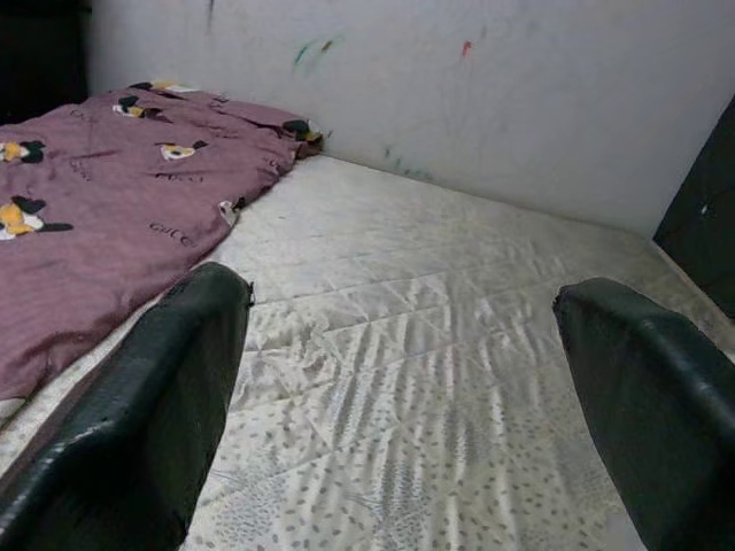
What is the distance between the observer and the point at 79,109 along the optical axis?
1245 millimetres

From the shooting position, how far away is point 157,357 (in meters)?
0.06

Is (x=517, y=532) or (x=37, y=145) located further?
(x=37, y=145)

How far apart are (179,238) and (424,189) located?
77.6 cm

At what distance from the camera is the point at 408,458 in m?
0.55

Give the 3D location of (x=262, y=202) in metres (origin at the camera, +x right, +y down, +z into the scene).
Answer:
(-0.243, -0.158, 1.071)

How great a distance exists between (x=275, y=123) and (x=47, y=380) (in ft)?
3.26

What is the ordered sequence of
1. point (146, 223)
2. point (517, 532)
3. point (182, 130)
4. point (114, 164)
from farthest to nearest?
point (182, 130), point (114, 164), point (146, 223), point (517, 532)

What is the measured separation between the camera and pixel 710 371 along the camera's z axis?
0.06 metres

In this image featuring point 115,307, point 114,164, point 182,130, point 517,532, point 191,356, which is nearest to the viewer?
point 191,356

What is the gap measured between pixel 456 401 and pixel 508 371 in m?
0.13

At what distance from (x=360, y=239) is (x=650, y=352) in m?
0.96

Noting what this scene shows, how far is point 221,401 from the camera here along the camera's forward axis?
8.6 centimetres

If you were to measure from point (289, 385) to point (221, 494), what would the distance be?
0.17 meters

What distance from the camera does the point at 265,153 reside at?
49.12 inches

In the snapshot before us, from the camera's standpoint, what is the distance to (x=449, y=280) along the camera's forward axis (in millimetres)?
944

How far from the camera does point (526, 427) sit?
63.8cm

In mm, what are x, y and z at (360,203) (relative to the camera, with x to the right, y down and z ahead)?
(-21, -173, 1197)

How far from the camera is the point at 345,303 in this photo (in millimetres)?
798

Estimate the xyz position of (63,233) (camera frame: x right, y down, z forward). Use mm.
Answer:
(-501, -62, 767)

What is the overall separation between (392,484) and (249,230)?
0.60 meters

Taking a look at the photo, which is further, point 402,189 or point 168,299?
point 402,189

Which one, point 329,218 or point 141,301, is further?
point 329,218
